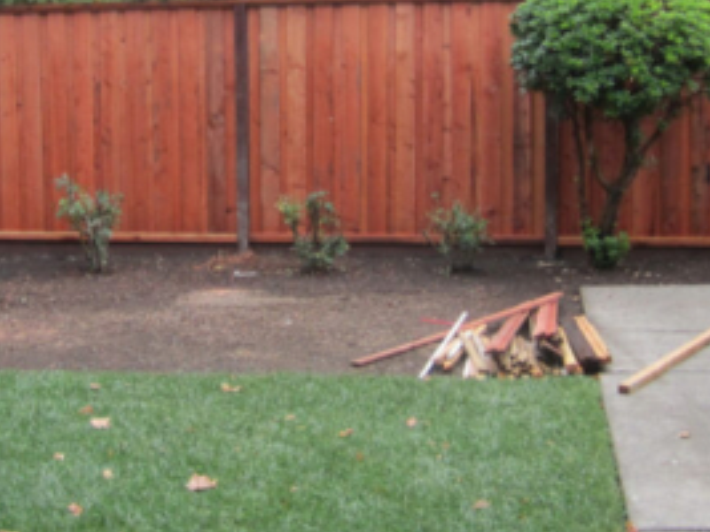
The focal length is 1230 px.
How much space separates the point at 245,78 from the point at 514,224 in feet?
7.18

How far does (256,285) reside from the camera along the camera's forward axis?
26.8 feet

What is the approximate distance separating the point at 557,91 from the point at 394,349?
8.03 ft

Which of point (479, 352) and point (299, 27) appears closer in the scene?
point (479, 352)

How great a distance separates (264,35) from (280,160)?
914mm

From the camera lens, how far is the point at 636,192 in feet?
28.5

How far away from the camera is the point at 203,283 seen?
829cm

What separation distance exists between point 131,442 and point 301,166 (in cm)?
439

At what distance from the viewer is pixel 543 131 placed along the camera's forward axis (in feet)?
28.5

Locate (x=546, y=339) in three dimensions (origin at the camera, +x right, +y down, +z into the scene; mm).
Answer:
(949, 357, 6249)

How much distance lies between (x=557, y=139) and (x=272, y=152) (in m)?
2.03

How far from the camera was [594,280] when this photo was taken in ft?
26.7

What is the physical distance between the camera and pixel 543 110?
867 cm

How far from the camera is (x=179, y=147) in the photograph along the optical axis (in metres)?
9.00

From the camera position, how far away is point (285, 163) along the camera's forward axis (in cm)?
894

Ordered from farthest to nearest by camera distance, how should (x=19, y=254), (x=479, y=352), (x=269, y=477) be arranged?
1. (x=19, y=254)
2. (x=479, y=352)
3. (x=269, y=477)

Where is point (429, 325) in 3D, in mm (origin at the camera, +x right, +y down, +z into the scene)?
(411, 327, 6947)

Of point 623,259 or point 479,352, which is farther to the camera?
point 623,259

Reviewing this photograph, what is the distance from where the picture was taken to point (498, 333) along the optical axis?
252 inches

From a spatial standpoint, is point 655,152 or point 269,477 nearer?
point 269,477

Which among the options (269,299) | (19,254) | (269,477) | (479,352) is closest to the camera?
(269,477)

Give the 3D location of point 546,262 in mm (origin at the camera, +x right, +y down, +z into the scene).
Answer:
(1324, -36, 8675)

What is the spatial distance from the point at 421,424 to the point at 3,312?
11.4ft
